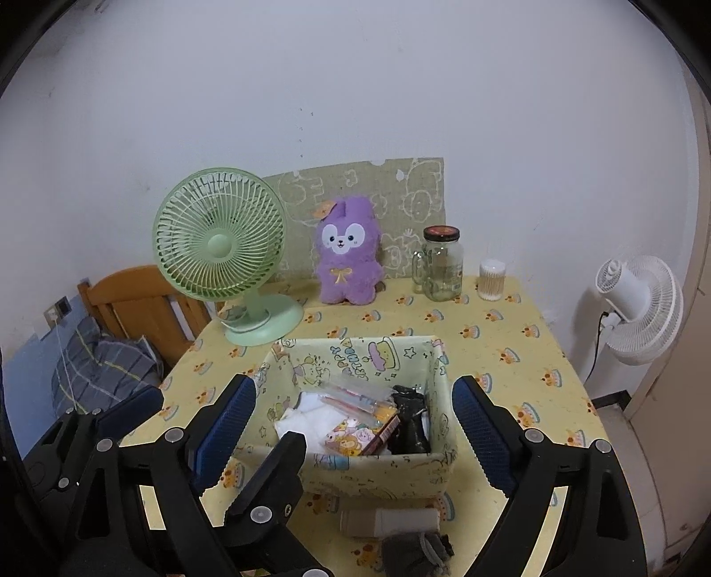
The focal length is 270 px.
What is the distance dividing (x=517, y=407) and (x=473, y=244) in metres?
0.407

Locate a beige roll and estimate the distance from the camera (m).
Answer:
[389, 522], 0.194 m

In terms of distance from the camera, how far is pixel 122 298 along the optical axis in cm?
78.1

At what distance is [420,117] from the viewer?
1.504ft

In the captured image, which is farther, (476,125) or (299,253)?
(299,253)

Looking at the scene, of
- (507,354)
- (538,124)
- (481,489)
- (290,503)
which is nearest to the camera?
(290,503)

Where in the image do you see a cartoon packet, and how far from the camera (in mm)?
(355,436), 240 mm

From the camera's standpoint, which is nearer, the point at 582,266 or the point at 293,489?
the point at 293,489

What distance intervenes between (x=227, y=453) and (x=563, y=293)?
32.55 inches

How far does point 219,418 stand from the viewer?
3.14 inches

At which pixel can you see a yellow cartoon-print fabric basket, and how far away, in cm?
[378, 472], 18.8 cm

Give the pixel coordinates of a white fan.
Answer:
(640, 306)

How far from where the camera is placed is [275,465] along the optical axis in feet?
0.269

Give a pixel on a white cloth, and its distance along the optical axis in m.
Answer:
(310, 417), 0.286 m

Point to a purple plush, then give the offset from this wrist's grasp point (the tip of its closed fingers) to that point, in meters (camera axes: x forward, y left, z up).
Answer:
(349, 250), offset (0.402, 0.009, 0.142)

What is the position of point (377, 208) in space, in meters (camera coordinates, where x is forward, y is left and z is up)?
(0.576, -0.053, 0.211)

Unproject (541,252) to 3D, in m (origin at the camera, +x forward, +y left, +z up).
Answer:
(0.563, -0.471, 0.129)

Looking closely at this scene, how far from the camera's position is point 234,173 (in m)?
0.330

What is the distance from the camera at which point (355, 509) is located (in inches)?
8.65

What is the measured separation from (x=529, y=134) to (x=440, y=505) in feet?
2.263

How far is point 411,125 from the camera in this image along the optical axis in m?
0.471

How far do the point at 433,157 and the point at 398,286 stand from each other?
301 millimetres

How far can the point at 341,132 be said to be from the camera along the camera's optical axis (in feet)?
1.628
